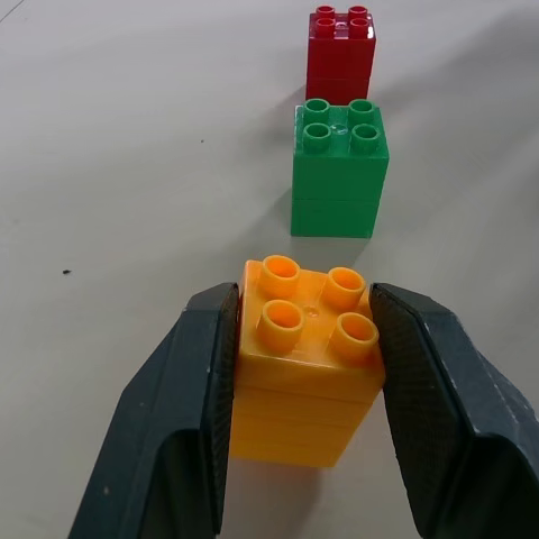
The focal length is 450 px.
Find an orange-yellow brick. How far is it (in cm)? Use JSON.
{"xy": [304, 366], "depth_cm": 8.8}
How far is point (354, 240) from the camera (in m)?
0.17
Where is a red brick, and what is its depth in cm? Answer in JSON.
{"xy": [340, 51], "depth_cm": 20.4}
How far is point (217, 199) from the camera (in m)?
0.18
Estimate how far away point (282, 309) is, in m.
0.09
